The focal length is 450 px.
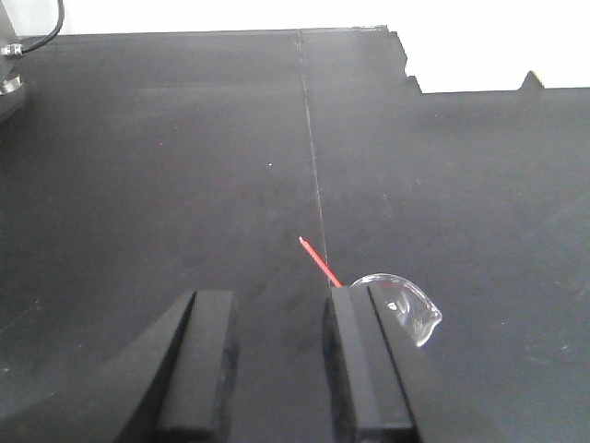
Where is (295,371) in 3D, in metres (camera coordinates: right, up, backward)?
(0.009, -0.124, -0.334)

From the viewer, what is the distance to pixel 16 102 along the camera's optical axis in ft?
1.975

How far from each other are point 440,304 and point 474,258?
0.201 feet

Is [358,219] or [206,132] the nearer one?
[358,219]

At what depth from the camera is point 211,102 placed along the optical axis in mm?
594

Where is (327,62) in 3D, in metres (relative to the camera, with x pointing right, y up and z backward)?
(0.065, 0.203, -0.663)

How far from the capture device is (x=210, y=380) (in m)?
0.083

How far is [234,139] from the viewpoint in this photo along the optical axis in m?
0.535

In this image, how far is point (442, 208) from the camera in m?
0.448

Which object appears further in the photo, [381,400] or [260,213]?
[260,213]

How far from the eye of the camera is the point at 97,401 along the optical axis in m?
0.071

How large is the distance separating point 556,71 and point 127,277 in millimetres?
560

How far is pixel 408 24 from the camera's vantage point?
24.59 inches

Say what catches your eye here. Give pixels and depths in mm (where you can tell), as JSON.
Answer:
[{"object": "red spoon", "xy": [320, 261], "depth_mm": 402}, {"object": "clear glass beaker", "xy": [403, 308]}]

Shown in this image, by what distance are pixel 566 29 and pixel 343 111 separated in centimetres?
27.6

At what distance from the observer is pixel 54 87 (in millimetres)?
630

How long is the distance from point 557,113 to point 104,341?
554 mm

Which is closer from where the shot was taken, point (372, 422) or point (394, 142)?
point (372, 422)
